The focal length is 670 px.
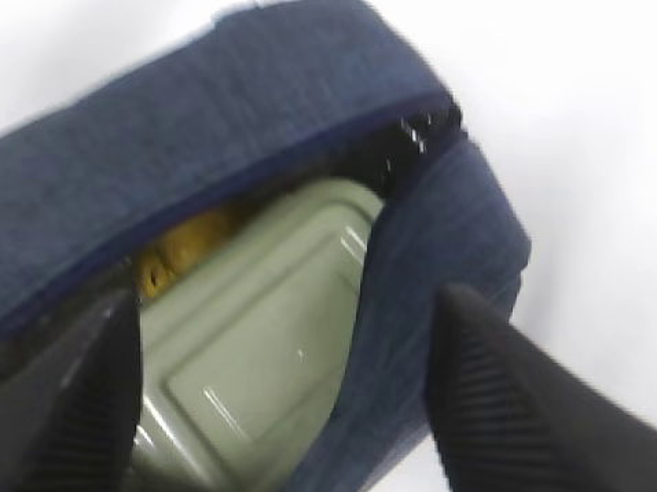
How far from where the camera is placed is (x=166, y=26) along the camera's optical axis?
0.463m

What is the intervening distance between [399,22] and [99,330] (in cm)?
39.1

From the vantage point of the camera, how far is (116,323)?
10.2 centimetres

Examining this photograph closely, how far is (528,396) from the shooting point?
0.086 meters

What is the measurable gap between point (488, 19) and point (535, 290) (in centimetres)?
18.2

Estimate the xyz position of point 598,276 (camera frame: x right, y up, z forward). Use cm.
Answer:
(14.4, -1.6, 37.5)

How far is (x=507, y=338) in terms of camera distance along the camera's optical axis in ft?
0.329

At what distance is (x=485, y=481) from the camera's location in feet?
0.321

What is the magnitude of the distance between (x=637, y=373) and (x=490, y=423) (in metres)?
0.297

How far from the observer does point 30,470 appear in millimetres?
72

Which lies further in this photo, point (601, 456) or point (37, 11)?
point (37, 11)

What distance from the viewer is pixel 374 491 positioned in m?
0.350

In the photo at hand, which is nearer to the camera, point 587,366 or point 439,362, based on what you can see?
point 439,362

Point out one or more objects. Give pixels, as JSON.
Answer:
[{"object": "lunch box", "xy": [260, 330]}, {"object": "pear", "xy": [183, 245]}]

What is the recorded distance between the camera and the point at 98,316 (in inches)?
4.07

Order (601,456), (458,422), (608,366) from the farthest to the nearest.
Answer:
1. (608,366)
2. (458,422)
3. (601,456)

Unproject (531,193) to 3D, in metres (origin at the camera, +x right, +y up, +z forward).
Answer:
(0.116, 0.031, 0.394)

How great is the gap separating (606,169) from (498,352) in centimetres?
33.3
